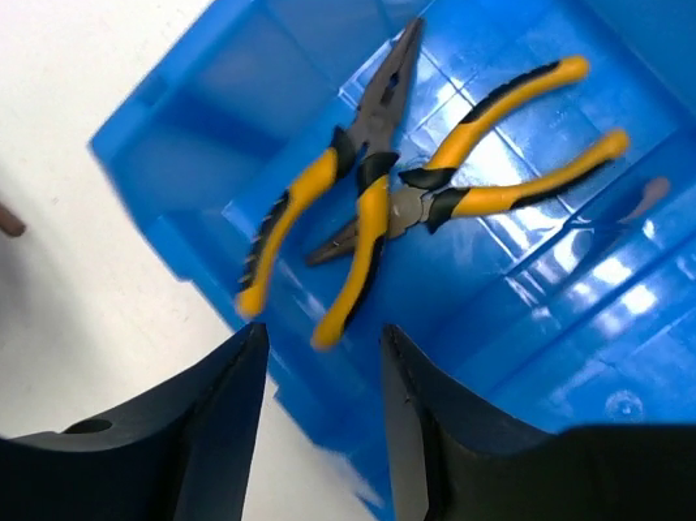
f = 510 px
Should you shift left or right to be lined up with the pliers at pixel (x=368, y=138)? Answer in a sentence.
I'm going with right.
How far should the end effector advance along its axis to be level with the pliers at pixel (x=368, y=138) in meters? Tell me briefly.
The pliers at pixel (x=368, y=138): 0.118 meters.
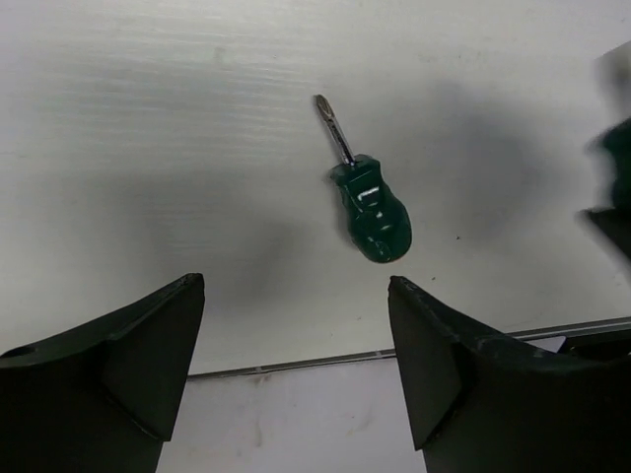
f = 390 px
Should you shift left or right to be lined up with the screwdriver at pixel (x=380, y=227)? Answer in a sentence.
I'm going with right.
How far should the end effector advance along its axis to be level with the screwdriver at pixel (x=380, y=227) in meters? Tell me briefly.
The screwdriver at pixel (x=380, y=227): 0.055 meters.
